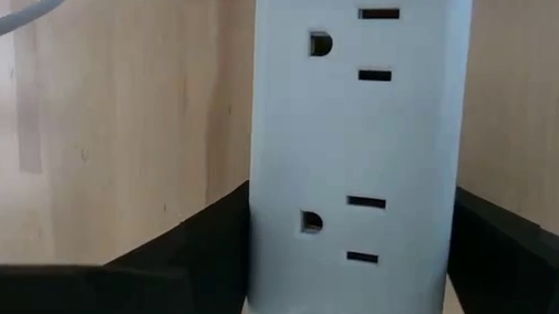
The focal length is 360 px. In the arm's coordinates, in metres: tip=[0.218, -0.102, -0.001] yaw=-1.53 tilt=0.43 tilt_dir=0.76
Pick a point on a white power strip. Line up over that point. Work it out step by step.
White power strip: pixel (359, 104)
Where the gripper would land: (345, 203)
Gap right in the picture: about 0.010 m
Gap up in the picture: about 0.028 m
Picture right, in the arm's axes = (cos(yaw), sin(yaw)) = (cos(-1.53), sin(-1.53)) = (0.041, -0.999)
Picture up, in the arm's axes = (-sin(yaw), cos(yaw)) = (0.999, 0.041)
Move = gap right * picture right + gap up * picture up = 0.010 * (0.041, -0.999) + 0.028 * (0.999, 0.041) = (0.028, -0.009) m
New position = tip + move = (0.218, -0.102) + (0.028, -0.009) = (0.246, -0.111) m
Distance to move = sqrt(0.028^2 + (-0.009)^2) = 0.029 m
Already lined up (within 0.02 m)? 0.029 >= 0.02, so no
